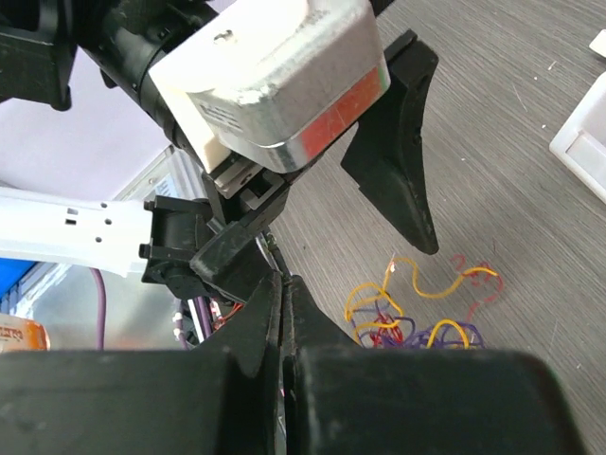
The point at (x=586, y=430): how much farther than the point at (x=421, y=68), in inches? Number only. 4.9
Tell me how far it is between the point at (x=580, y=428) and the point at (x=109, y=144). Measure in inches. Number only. 26.4
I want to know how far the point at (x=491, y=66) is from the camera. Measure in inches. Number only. 17.0
